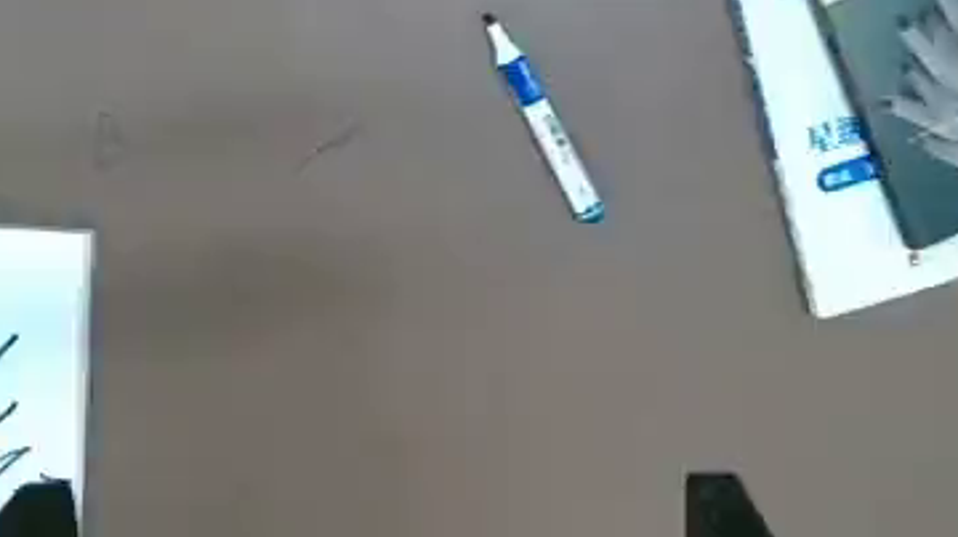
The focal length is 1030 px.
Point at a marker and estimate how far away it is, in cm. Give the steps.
Location: (554, 142)
Edge pixels: (486, 14), (594, 221)
Size in pixels = √((594 − 486)² + (221 − 14)²) = 233 px
Actual size ≈ 13.8 cm
Distance = focal length × actual size / size in pixels = 1030 × 13.8 / 233 = 61.0 cm
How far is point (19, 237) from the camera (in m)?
0.590
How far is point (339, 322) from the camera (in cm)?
61.5
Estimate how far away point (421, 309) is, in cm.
61.7
